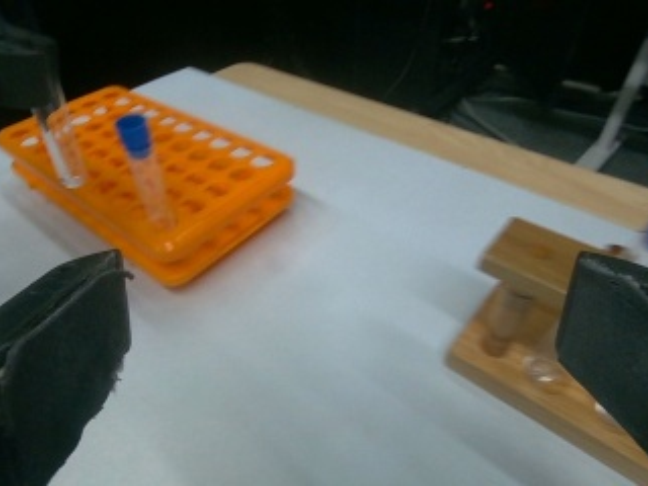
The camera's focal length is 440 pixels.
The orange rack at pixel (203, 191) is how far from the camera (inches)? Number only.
11.4
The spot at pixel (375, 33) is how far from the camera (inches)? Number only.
56.6
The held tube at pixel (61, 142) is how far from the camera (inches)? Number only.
7.5
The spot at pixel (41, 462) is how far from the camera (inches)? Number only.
2.3
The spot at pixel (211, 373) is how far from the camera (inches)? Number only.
9.5
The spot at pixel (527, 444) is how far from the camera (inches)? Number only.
8.5
